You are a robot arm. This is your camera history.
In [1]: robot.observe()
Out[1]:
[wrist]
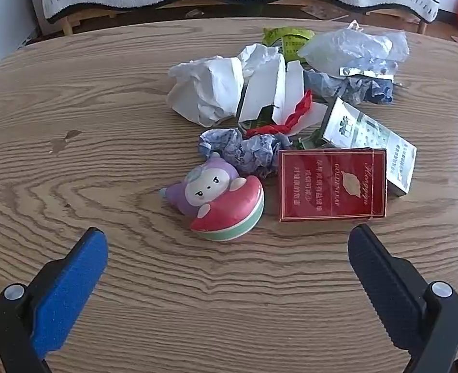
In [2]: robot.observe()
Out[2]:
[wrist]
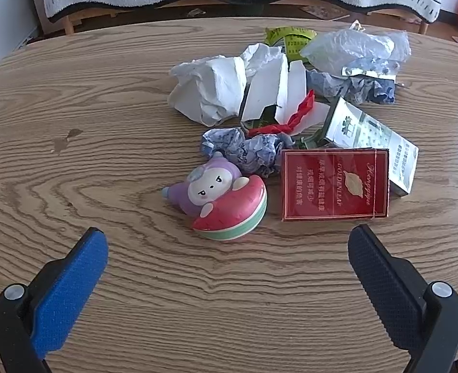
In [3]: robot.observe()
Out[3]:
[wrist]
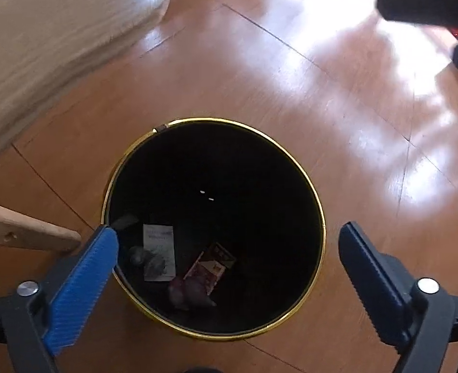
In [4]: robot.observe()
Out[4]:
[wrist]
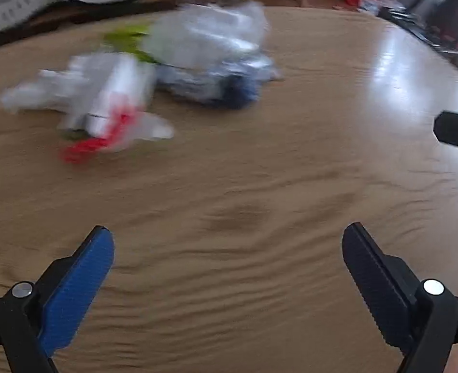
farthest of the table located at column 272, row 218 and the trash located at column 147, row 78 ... The trash
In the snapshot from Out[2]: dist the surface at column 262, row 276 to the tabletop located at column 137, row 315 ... 10 centimeters
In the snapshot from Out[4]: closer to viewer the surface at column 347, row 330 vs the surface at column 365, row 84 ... The surface at column 347, row 330
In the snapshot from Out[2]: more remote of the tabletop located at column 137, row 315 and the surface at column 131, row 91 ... The surface at column 131, row 91
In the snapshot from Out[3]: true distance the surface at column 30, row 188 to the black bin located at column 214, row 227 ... 36 centimeters
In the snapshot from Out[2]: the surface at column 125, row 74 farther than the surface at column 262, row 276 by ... 15 centimeters
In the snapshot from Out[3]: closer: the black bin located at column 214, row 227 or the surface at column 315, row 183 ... The black bin located at column 214, row 227
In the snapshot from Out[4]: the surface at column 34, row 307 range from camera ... 7 centimeters
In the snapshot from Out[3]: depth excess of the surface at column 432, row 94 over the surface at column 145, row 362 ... 78 centimeters
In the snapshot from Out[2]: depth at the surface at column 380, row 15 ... 103 centimeters
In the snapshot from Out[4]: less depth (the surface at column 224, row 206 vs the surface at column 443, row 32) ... The surface at column 224, row 206
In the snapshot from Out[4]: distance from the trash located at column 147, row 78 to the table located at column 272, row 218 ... 18 centimeters
